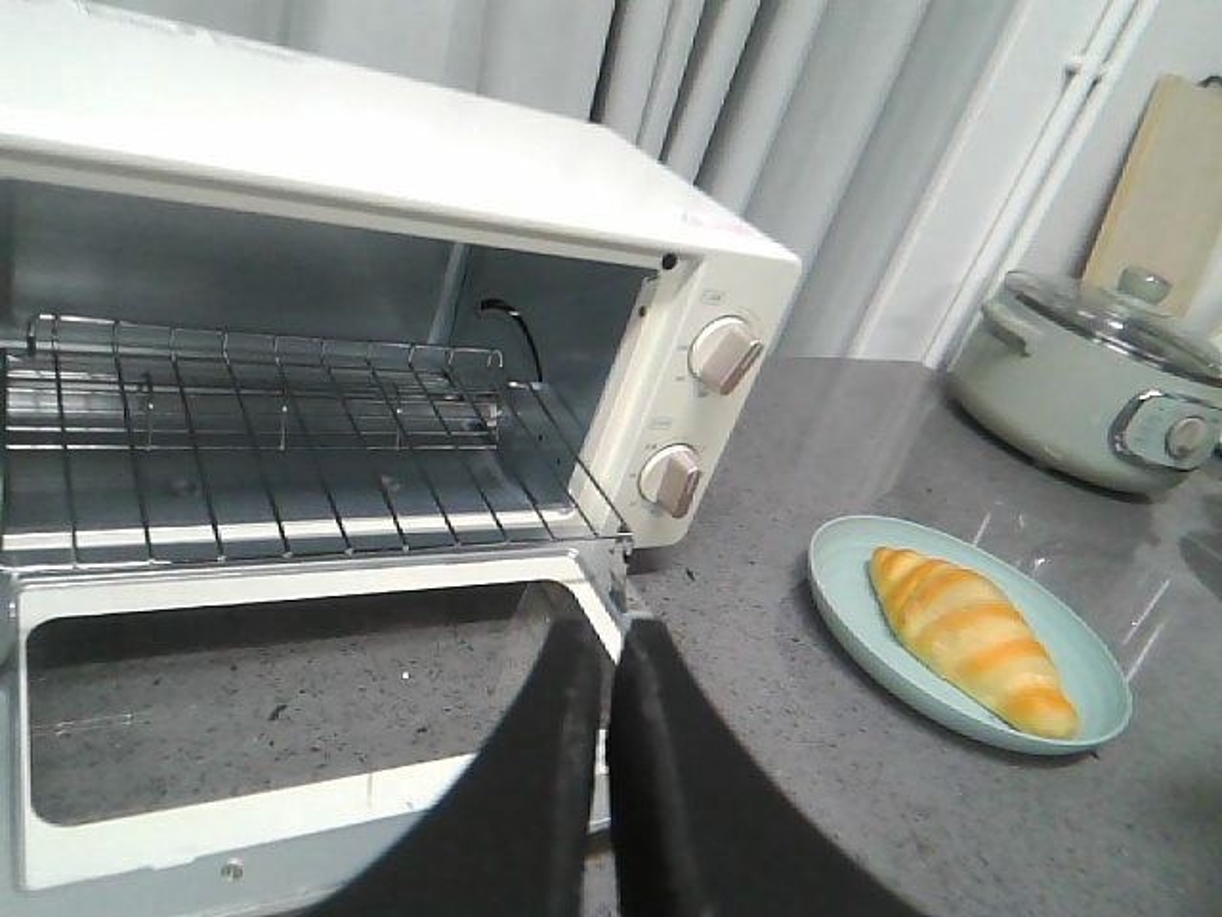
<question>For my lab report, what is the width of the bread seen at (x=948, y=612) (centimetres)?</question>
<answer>5.5 centimetres</answer>
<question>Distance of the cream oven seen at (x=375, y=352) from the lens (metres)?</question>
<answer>0.585 metres or so.</answer>
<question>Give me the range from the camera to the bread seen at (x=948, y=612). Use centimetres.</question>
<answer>53.3 centimetres or so.</answer>
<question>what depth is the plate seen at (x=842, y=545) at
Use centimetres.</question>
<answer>That's 60.5 centimetres.</answer>
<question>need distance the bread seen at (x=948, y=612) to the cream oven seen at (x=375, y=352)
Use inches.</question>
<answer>14.7 inches or so.</answer>
